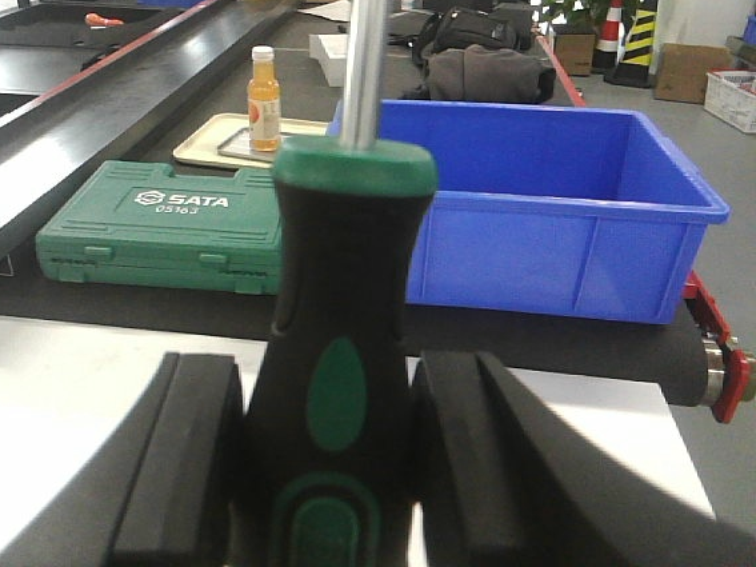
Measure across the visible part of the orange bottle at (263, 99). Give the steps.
True size ≈ 20.1 cm
Opposite edges: (261, 45), (266, 152)
Size in pixels = sqrt((266 - 261)^2 + (152 - 45)^2) = 107 px
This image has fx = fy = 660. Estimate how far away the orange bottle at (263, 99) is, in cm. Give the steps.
Distance from the camera = focal length * true size / size in pixels = 660 * 20.1 / 107 = 124.0 cm
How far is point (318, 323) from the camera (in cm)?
9.8
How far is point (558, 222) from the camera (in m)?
0.77
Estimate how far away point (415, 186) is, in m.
0.09
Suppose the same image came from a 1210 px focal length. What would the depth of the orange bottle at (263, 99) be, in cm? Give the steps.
Distance from the camera = focal length * true size / size in pixels = 1210 * 20.1 / 107 = 227.3 cm
